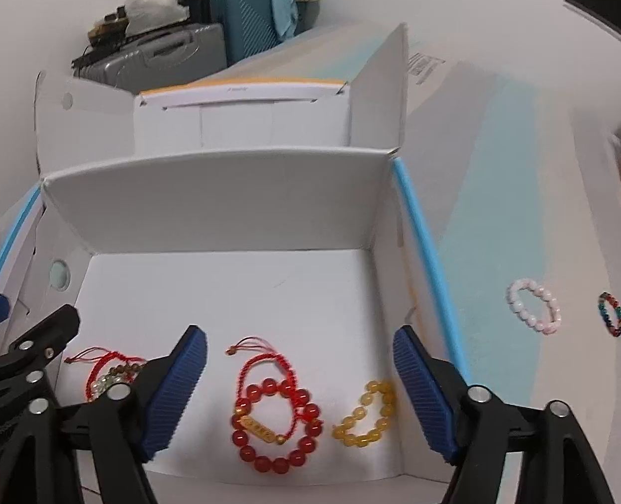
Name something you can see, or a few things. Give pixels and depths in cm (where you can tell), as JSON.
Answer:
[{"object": "white cardboard box", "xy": [216, 208], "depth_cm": 26.4}, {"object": "multicolour bead bracelet", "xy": [611, 315]}, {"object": "striped bedspread", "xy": [519, 208], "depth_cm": 39.6}]

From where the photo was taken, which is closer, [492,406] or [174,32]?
[492,406]

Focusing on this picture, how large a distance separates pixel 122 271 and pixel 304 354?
21.6cm

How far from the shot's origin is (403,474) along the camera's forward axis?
18.3cm

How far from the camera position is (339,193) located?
0.256 metres

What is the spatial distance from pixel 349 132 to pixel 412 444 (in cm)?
40.6

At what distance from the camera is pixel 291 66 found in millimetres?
726

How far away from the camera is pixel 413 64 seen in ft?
2.610

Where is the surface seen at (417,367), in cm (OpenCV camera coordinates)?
(3.4, 3.7, 8.9)

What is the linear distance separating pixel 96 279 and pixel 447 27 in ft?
4.172

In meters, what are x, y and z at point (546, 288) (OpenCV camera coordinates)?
(0.290, 0.044, 0.292)

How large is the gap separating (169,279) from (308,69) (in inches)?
27.31

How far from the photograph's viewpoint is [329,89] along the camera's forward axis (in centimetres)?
41.5

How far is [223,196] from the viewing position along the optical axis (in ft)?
0.830

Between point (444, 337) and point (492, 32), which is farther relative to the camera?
point (492, 32)

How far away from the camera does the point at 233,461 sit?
18.8 cm

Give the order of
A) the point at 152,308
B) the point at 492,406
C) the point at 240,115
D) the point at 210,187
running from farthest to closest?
the point at 240,115, the point at 152,308, the point at 210,187, the point at 492,406

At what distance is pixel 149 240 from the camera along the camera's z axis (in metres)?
0.292
